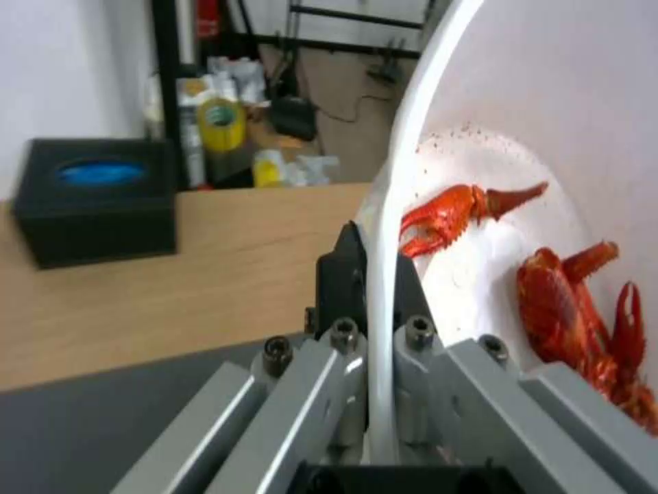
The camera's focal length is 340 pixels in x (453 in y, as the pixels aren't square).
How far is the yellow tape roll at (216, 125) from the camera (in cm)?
88.7
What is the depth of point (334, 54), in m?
2.869
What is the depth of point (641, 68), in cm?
17.4
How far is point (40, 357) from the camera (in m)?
0.447
